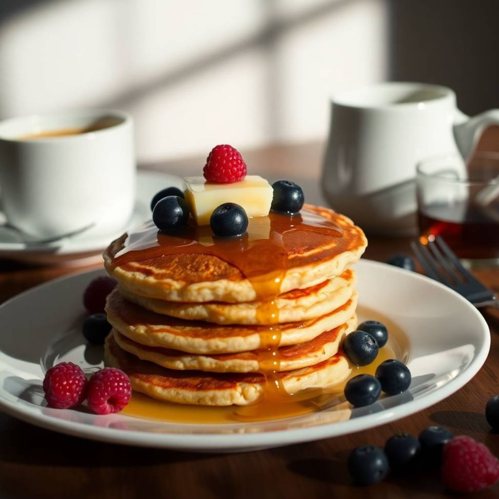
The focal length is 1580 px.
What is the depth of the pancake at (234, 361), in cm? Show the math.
Edge pixels: (113, 337), (354, 326)
Real size ≈ 10.1 cm
Size in the image = √((354 − 113)² + (337 − 326)²) = 241 px
Depth = focal length × real size ÷ size in the image = 1580 × 10.1 ÷ 241 = 66.2 cm
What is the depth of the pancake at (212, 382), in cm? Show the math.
Edge pixels: (104, 354), (349, 374)
Real size ≈ 10.2 cm
Size in the image = √((349 − 104)² + (374 − 354)²) = 246 px
Depth = focal length × real size ÷ size in the image = 1580 × 10.2 ÷ 246 = 65.5 cm
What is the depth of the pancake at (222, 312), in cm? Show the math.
Edge pixels: (124, 297), (354, 279)
Real size ≈ 9.7 cm
Size in the image = √((354 − 124)² + (297 − 279)²) = 231 px
Depth = focal length × real size ÷ size in the image = 1580 × 9.7 ÷ 231 = 66.3 cm
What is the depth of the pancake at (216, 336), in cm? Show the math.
Edge pixels: (105, 309), (354, 314)
Real size ≈ 10.4 cm
Size in the image = √((354 − 105)² + (314 − 309)²) = 249 px
Depth = focal length × real size ÷ size in the image = 1580 × 10.4 ÷ 249 = 66.0 cm
